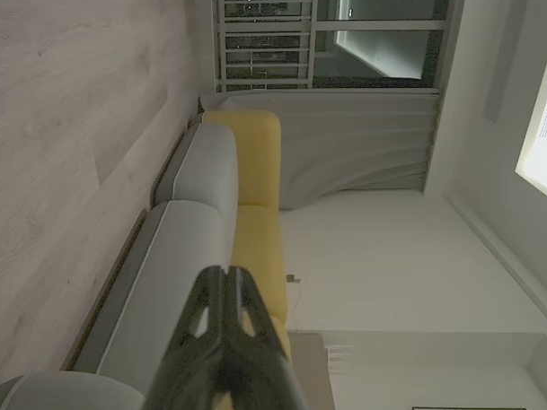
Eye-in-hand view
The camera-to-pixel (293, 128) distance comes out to 3.85 meters.
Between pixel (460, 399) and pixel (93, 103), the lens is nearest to pixel (93, 103).
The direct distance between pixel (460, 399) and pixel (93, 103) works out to 2.48 meters.
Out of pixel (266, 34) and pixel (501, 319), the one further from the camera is pixel (266, 34).
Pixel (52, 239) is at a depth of 1.05 meters.
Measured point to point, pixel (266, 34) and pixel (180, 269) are 2.97 meters apart.
